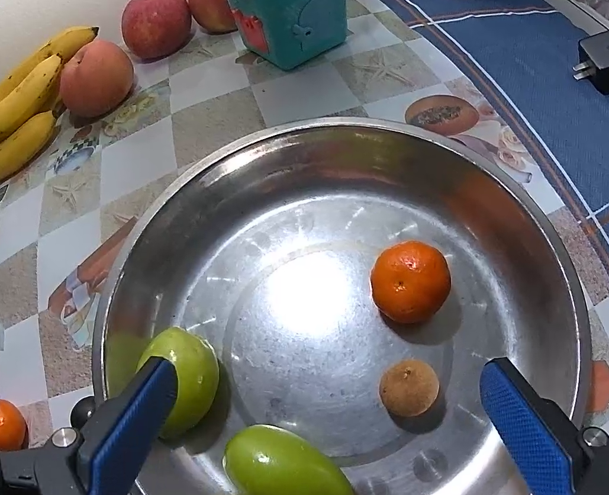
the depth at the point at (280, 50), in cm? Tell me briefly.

About 24.5 cm.

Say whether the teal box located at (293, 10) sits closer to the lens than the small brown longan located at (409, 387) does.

no

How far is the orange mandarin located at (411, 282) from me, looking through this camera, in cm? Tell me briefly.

That's 14.6 cm.

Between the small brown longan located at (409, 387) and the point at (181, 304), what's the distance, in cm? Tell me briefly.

About 12.5 cm, straight-line.

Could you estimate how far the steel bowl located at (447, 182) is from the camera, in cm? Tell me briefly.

About 17.6 cm from the camera.

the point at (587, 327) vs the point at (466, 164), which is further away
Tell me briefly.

I'd go with the point at (466, 164).

